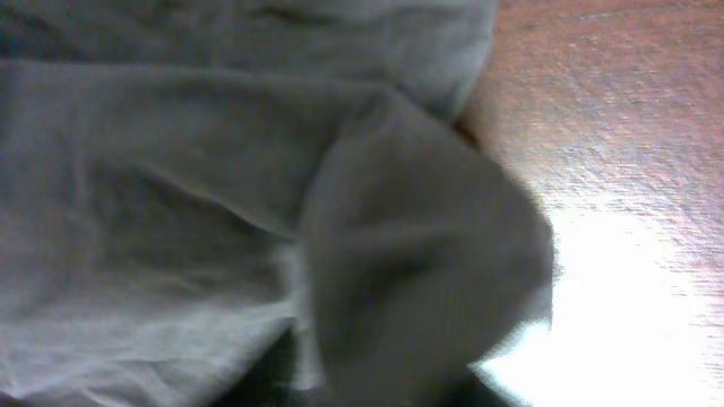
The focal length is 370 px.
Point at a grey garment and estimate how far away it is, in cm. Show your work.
Pixel: (411, 44)
Edges: (91, 60), (484, 60)
Apparent size = 484 - 91 = 393 px
True size ~ 12.9 cm
Distance from the camera = focal length * true size / apparent size = 370 * 12.9 / 393 = 12.1 cm
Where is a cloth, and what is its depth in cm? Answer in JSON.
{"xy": [209, 147], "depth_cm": 12.2}
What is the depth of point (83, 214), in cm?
12.8
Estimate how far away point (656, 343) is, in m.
0.146
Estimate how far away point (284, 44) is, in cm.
11.4
